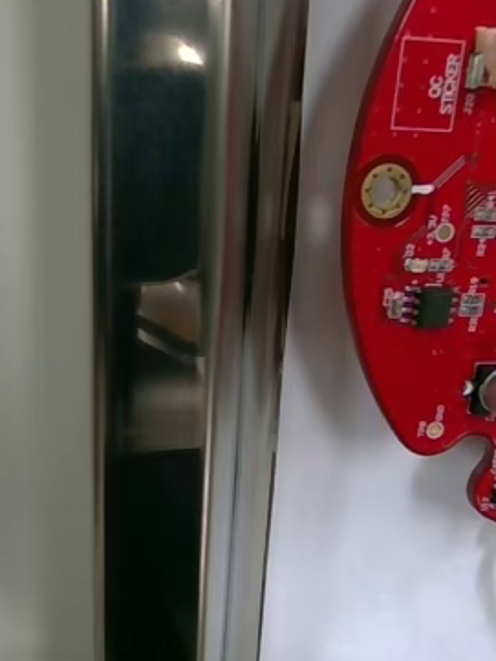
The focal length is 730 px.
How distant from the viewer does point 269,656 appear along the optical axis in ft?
0.377

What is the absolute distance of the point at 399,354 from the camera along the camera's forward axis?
0.294 feet

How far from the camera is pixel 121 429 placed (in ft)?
0.240

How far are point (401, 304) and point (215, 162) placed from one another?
3.2 centimetres

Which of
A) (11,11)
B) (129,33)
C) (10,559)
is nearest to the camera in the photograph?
(129,33)

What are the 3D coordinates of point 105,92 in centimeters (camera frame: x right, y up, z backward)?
(-1.3, 2.1, -6.5)

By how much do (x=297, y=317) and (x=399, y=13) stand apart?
0.039 m

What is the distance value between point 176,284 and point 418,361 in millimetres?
35

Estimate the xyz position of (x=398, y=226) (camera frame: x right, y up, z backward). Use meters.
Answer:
(0.017, 0.012, -0.085)

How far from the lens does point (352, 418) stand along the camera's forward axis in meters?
0.105

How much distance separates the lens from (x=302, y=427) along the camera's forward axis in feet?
0.342

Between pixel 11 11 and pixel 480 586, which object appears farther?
pixel 480 586

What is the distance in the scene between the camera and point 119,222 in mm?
67

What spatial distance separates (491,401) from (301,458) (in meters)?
0.028

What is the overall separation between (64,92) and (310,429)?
0.056 metres

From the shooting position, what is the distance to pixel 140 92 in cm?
6.5

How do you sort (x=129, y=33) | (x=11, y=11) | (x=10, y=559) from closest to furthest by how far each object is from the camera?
(x=129, y=33)
(x=11, y=11)
(x=10, y=559)

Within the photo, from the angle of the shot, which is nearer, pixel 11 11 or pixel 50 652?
pixel 11 11

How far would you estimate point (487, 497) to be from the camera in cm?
10.0

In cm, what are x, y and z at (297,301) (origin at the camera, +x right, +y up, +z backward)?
(0.6, 0.4, -9.9)

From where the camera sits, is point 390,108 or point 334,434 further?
point 334,434

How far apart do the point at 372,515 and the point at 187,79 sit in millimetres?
72

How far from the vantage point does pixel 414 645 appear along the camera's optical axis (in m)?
0.118
